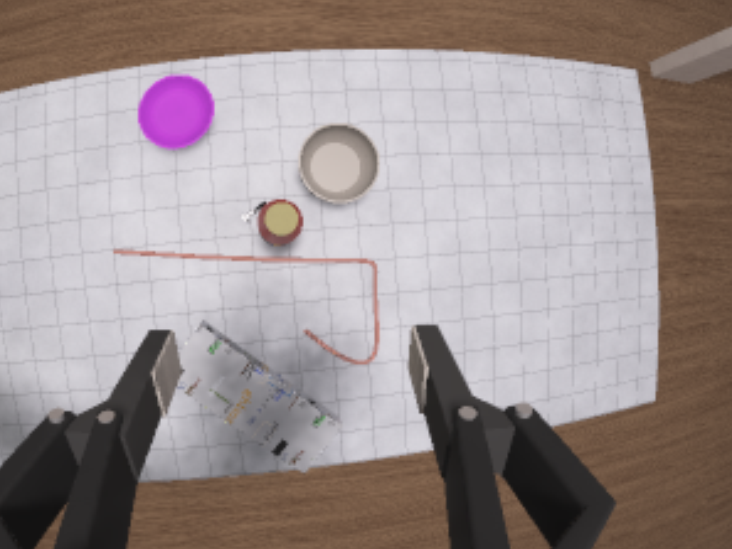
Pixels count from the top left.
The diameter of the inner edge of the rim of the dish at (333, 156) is 0.088m.
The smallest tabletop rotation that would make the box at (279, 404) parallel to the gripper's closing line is 39°.
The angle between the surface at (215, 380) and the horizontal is 0°.
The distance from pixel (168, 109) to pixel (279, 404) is 0.376m.
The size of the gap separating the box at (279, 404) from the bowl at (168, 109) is 0.204m.
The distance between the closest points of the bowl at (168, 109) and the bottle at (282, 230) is 0.116m.
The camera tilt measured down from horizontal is 79°.
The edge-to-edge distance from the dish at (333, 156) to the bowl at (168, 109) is 0.110m.
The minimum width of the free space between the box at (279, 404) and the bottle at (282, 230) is 0.118m.
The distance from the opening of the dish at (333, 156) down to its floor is 0.033m.
